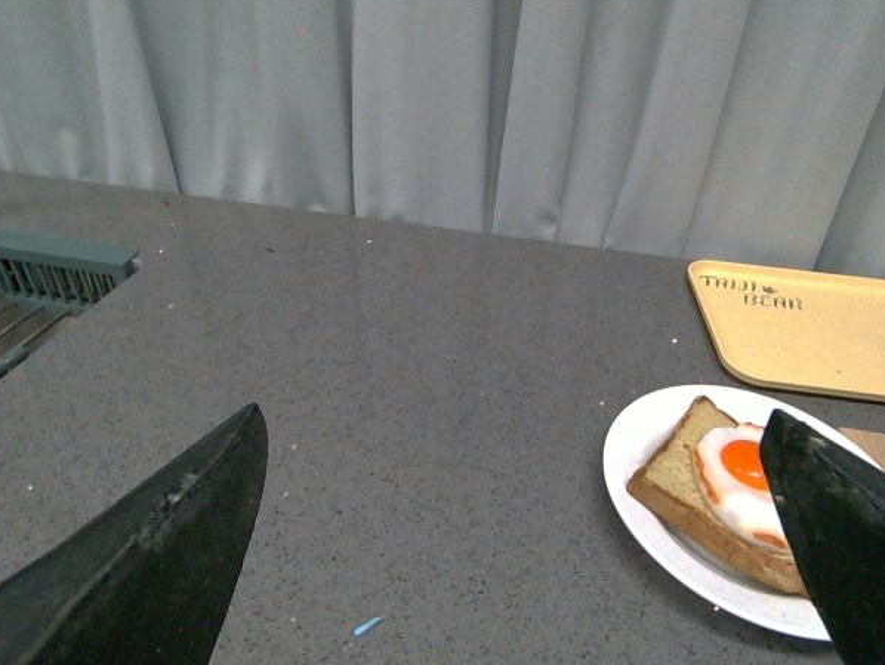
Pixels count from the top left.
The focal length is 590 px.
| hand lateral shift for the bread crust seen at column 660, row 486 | Right: 123 mm. |
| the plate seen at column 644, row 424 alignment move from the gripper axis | Right: 134 mm; down: 226 mm. |
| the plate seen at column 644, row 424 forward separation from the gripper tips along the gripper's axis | 267 mm. |
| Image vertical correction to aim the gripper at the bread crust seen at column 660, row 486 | Down. |
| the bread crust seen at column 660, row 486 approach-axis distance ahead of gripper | 196 mm. |
